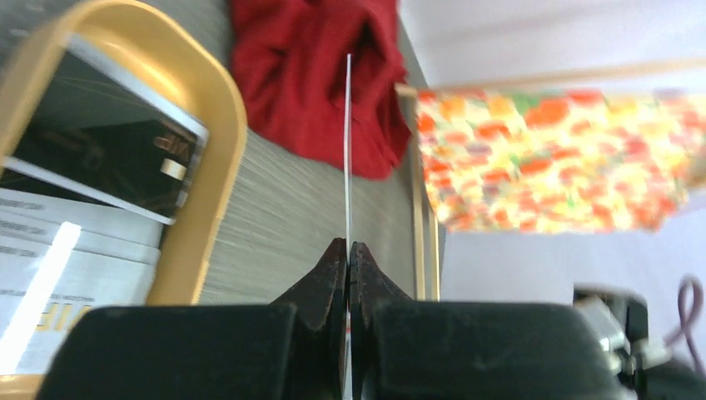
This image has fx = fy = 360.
Prompt: What depth would a depth sensor at the camera report for point (372, 106)? No need to be exact. Don't use digits.
Response: Forty-two centimetres

Prompt: If I'm looking through this camera, how far away is point (682, 363)? No need to be exact. Don't use digits.
Response: Thirty-eight centimetres

Prompt: Measured from the camera, is point (103, 264) farther than point (47, 72)? Write 1 for yes and 0 for no.
Response: 1

Prompt: Of the two, point (304, 303) and point (658, 168), which one is farther back?
Response: Point (658, 168)

Prompt: How far back from the lens is point (392, 62)? No need to be exact. Don't use digits.
Response: Twenty-eight centimetres

